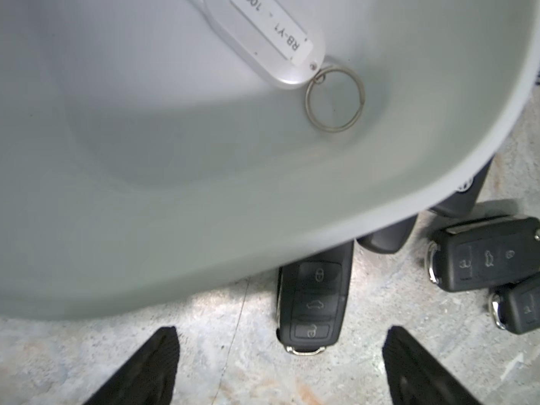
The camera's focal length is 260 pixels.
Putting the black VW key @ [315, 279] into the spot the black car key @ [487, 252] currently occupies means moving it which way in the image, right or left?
right
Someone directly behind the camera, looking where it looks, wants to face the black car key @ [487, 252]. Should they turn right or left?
right
